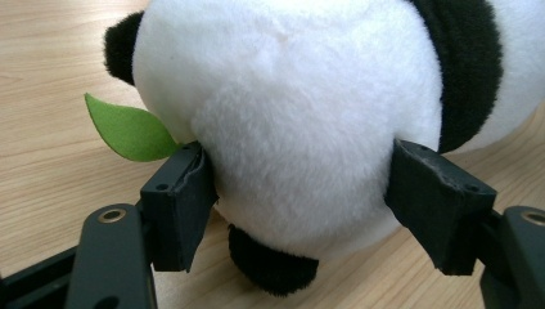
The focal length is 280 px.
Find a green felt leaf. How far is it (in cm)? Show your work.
Position in the image: (133, 131)
Opposite edges: (122, 154), (135, 109)
Size in the image = √((135 - 122)² + (154 - 109)²) = 47 px
Real size ≈ 2.2 cm
Depth = focal length × real size / size in the image = 280 × 2.2 / 47 = 13.1 cm
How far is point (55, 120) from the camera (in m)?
0.16
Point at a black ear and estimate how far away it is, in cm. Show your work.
Position in the image: (280, 272)
Opposite edges: (230, 250), (309, 283)
Size in the image = √((309 - 230)² + (283 - 250)²) = 86 px
Real size ≈ 3.8 cm
Depth = focal length × real size / size in the image = 280 × 3.8 / 86 = 12.4 cm
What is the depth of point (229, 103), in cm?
9.9
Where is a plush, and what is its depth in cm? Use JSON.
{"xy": [293, 81], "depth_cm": 9.4}
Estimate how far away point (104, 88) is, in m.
0.19
